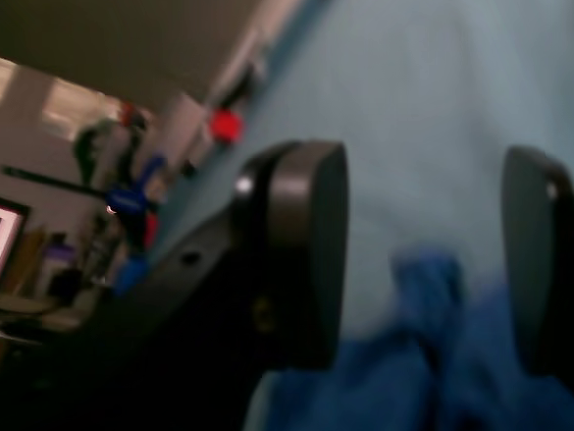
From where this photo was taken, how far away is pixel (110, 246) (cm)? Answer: about 110.9 cm
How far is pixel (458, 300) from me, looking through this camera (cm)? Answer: about 25.3 cm
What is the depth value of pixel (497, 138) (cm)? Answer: about 26.5 cm
